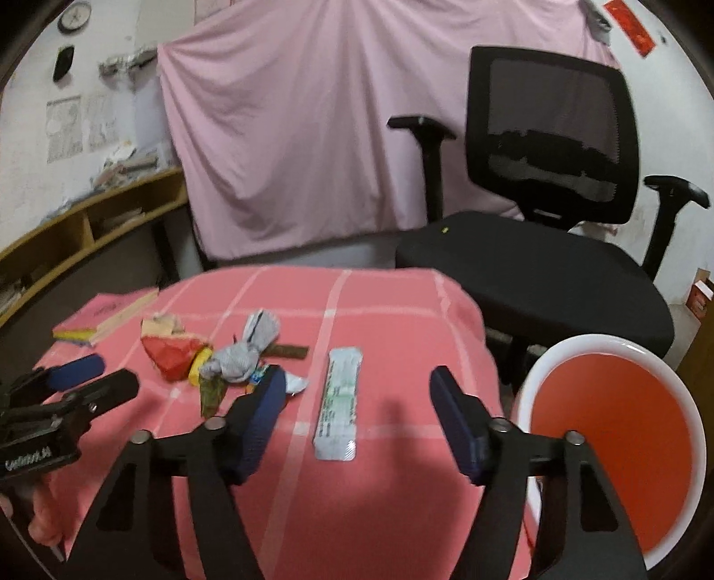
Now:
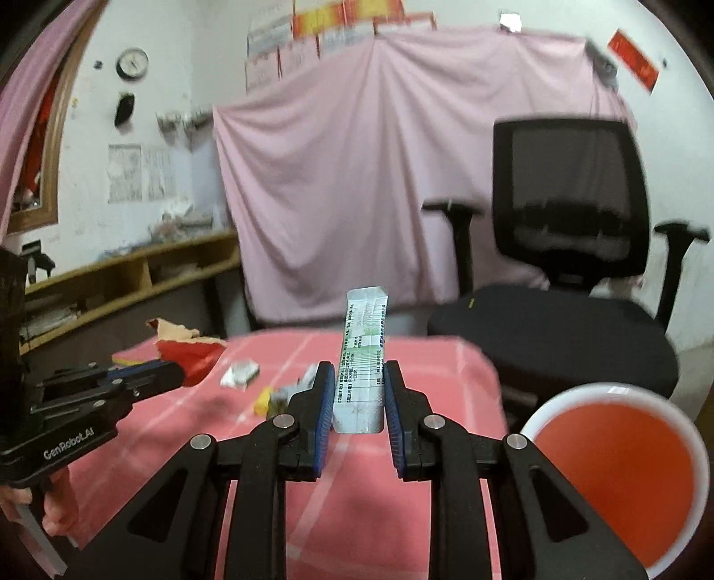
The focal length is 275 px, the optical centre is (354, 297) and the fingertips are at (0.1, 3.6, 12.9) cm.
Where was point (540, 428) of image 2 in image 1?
[539, 380]
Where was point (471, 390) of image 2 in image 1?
[461, 335]
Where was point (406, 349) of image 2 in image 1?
[377, 283]
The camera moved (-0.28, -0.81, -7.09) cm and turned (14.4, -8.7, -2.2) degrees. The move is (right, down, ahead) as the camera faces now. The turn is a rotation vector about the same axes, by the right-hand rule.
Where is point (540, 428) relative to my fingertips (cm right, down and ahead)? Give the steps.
In image 1: (539, 380)
Lens distortion: too large to triangulate
Depth ≈ 22.1 cm
Right of the camera ≈ 20.0 cm
Down from the camera ≈ 14.1 cm
Offset = (right, down, depth) − fingertips = (20.0, 14.1, 22.1) − (0.1, 3.6, 12.9) = (19.9, 10.5, 9.2) cm
Between the fingers? no
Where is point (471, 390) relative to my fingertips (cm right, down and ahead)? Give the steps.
In image 1: (461, 335)
Lens distortion: too large to triangulate
Depth ≈ 24.7 cm
Right of the camera ≈ 11.7 cm
Down from the camera ≈ 9.3 cm
Offset = (right, down, depth) − fingertips = (11.7, 9.3, 24.7) − (0.1, 3.6, 12.9) = (11.6, 5.7, 11.8) cm
Between the fingers? no
